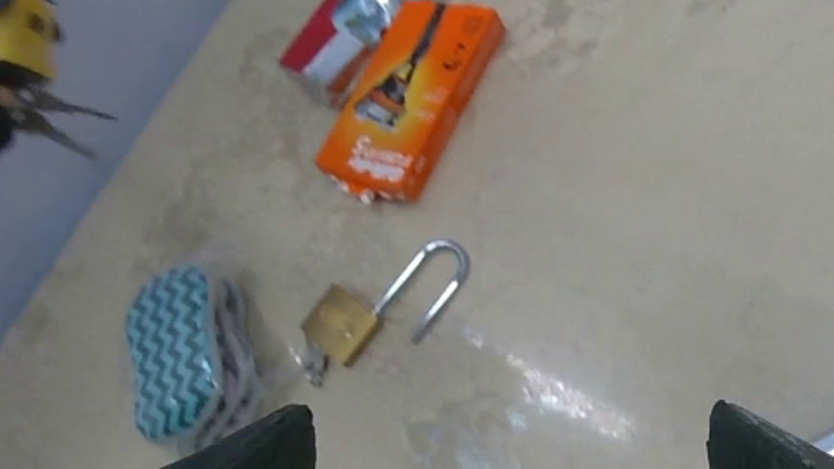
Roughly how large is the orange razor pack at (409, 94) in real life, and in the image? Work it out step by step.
Actual size: about 18.8 cm
Opposite edges: (357, 196), (458, 3)
Size in the image = sqrt((458 - 357)^2 + (196 - 3)^2) = 218 px
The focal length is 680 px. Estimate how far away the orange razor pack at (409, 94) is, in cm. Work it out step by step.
Depth = focal length * actual size / size in the image = 680 * 18.8 / 218 = 58.6 cm
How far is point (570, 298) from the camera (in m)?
0.476
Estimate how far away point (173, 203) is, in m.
0.667
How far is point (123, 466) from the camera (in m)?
0.579
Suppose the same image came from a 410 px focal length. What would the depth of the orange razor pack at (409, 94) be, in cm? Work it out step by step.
Depth = focal length * actual size / size in the image = 410 * 18.8 / 218 = 35.4 cm
